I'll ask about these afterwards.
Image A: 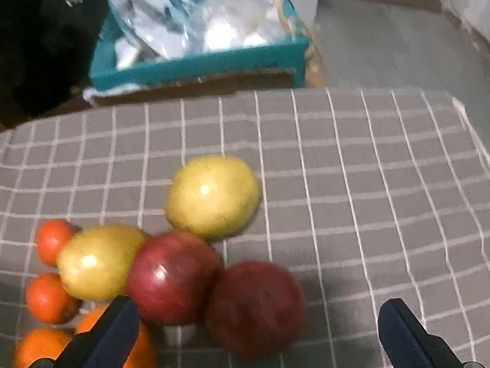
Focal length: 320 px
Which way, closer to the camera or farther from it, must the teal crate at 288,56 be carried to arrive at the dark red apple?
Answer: Closer
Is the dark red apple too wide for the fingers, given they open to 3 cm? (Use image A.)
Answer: Yes
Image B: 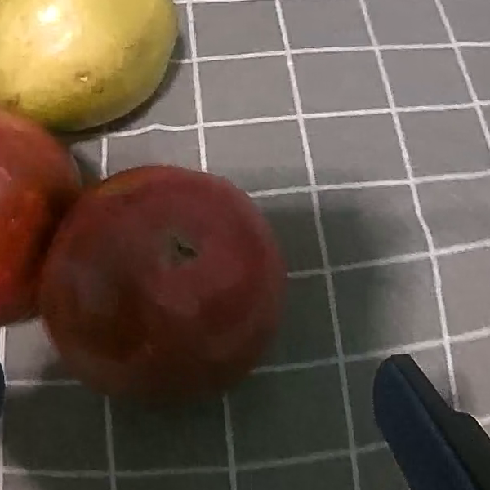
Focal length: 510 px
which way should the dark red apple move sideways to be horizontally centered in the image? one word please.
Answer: Right
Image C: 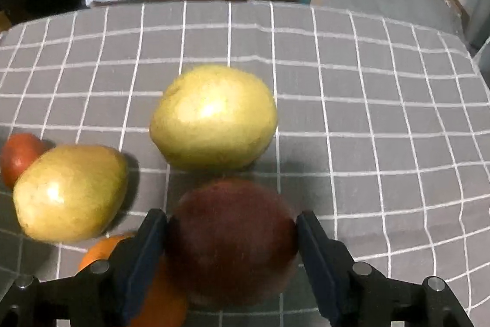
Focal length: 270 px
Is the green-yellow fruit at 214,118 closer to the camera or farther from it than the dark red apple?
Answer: Farther
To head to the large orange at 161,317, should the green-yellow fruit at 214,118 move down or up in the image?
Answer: Down
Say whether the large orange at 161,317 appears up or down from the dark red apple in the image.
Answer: Down
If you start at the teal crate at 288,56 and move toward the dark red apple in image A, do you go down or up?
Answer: Down
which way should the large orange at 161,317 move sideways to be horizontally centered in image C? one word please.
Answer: Right
